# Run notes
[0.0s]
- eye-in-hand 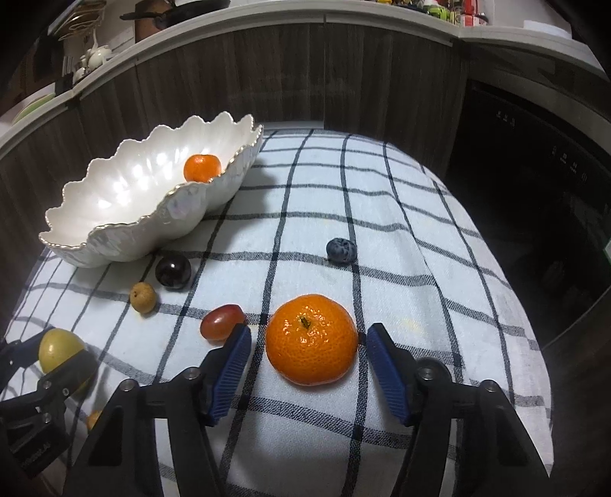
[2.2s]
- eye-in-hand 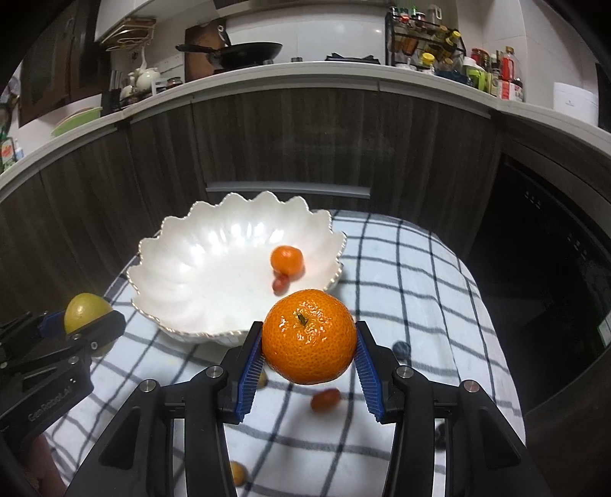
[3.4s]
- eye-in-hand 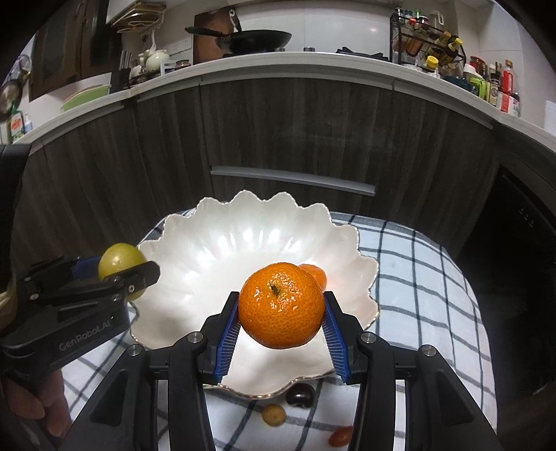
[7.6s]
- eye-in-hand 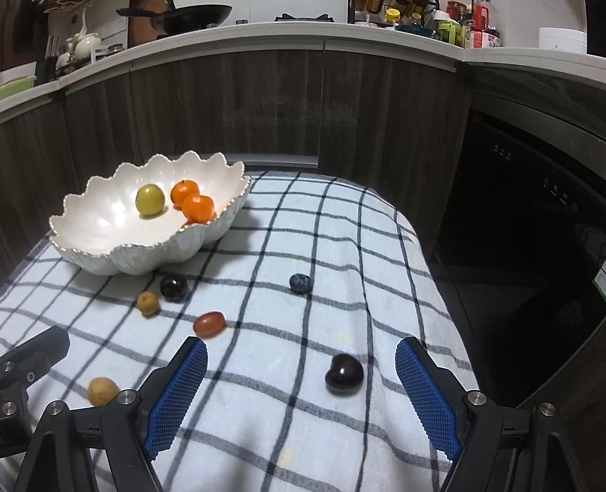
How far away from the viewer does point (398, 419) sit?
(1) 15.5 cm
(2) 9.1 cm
(1)
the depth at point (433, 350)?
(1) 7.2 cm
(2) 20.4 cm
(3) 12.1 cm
(2)
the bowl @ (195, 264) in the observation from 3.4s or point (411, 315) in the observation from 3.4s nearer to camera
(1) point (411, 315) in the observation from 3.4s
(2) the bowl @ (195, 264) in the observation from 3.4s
(1)
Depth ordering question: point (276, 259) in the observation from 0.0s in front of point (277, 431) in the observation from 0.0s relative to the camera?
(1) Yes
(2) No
(2)
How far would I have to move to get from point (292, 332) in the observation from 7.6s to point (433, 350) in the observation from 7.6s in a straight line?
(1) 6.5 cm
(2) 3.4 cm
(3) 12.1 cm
(3)
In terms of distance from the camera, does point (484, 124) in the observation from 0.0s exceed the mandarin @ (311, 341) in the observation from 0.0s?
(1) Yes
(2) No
(1)
